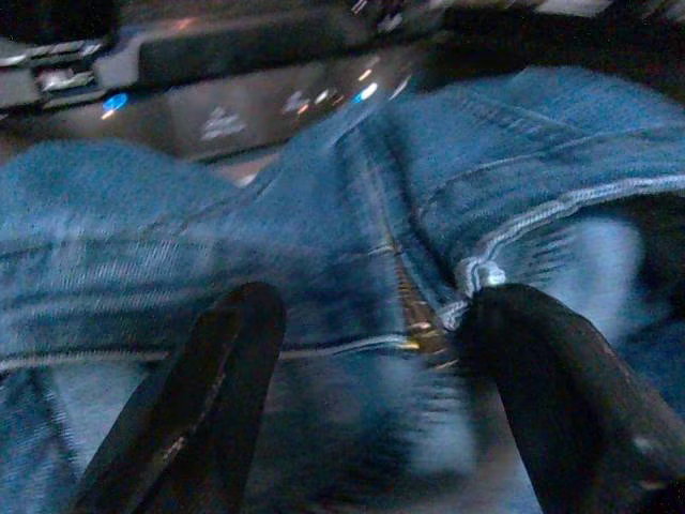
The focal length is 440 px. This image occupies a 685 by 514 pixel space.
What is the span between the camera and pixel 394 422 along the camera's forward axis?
0.345ft

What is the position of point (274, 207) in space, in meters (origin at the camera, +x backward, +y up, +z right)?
(-0.147, 0.017, -0.024)

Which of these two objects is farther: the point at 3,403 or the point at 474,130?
the point at 474,130

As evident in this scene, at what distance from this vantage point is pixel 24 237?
0.107m

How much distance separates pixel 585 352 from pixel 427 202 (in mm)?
68

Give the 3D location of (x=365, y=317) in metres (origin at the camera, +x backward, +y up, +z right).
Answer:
(-0.114, -0.016, 0.005)

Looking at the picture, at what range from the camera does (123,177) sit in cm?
13.7

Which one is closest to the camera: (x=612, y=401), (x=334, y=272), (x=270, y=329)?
(x=612, y=401)

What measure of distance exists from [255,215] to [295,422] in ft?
0.215

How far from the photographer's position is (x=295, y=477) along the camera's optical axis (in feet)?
0.342

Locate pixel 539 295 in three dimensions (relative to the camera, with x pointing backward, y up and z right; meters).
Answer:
(-0.083, -0.007, 0.037)

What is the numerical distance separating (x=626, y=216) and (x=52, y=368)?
0.142 meters

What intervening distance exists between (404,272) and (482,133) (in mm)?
58

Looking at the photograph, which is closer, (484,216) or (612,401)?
(612,401)

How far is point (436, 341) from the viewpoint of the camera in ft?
0.342

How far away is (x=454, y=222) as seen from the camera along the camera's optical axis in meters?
0.112

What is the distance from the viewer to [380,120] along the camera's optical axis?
0.182m

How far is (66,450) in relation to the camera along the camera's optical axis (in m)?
0.094

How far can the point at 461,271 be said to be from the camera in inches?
3.93

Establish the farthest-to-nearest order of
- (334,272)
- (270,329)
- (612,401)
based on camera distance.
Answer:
(334,272) → (270,329) → (612,401)

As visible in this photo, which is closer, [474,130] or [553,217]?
[553,217]

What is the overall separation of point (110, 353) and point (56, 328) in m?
0.014

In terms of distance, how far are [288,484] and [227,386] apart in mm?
50
